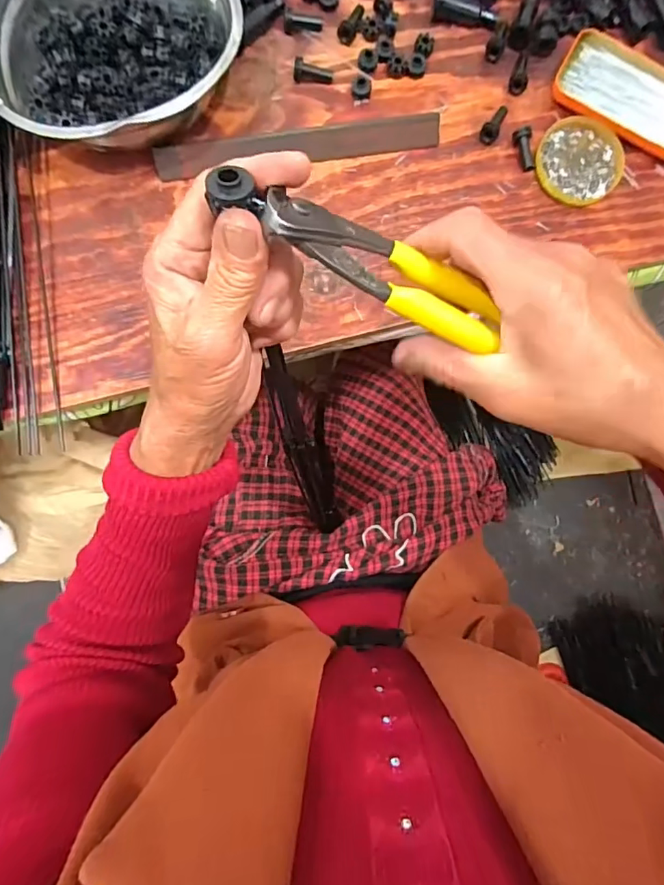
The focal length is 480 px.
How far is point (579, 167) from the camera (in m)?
0.46
